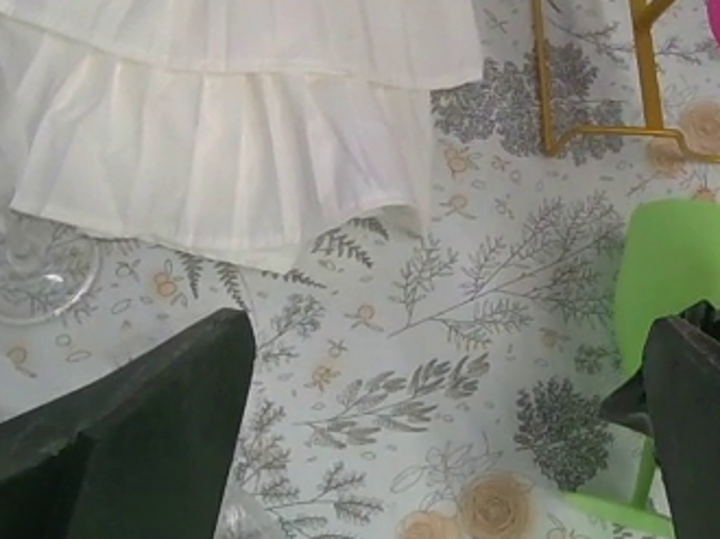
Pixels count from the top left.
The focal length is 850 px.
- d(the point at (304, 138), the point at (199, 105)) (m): 0.060
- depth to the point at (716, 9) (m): 0.340
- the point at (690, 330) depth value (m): 0.129
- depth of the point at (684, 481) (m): 0.120
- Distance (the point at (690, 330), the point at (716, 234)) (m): 0.326
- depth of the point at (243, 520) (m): 0.436
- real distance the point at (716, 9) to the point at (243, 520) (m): 0.328
